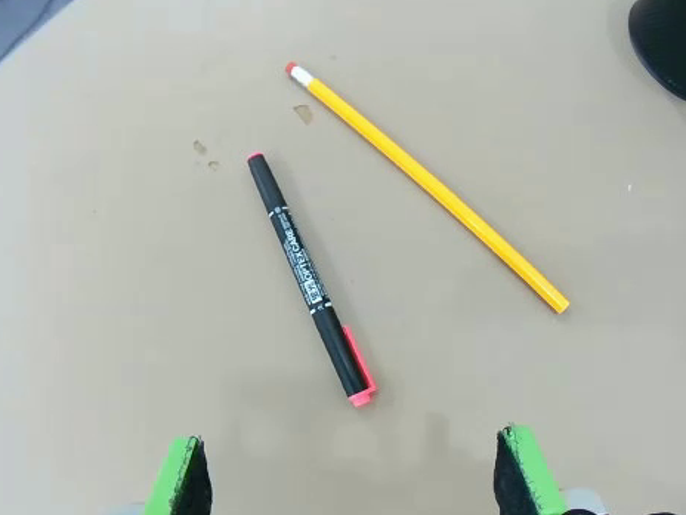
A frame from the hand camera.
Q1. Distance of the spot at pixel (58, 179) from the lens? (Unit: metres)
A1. Close to 0.289 metres.

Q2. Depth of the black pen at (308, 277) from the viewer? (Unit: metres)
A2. Somewhere near 0.248 metres.

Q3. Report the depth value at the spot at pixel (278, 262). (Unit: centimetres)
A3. It's roughly 26.1 centimetres from the lens.

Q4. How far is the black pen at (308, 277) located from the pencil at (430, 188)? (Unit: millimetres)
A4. Around 72 millimetres.

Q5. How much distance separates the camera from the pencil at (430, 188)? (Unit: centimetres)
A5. The pencil at (430, 188) sits about 25.3 centimetres away.

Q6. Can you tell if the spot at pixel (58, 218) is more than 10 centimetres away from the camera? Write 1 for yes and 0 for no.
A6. 1

